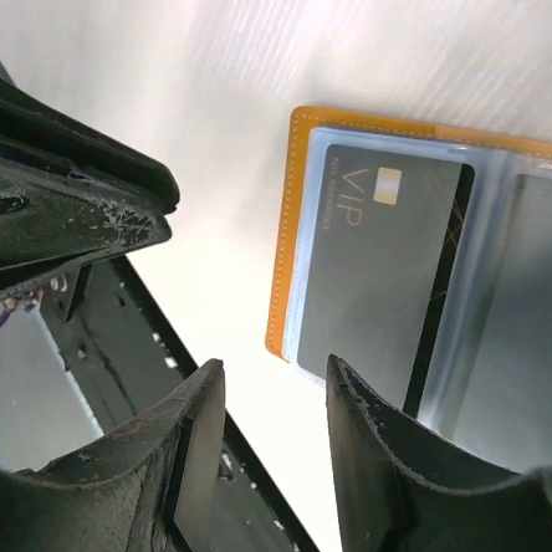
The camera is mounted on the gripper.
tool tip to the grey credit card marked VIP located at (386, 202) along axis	4.9 centimetres
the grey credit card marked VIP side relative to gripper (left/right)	right
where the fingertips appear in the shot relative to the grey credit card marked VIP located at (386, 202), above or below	below
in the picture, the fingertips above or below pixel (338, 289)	below
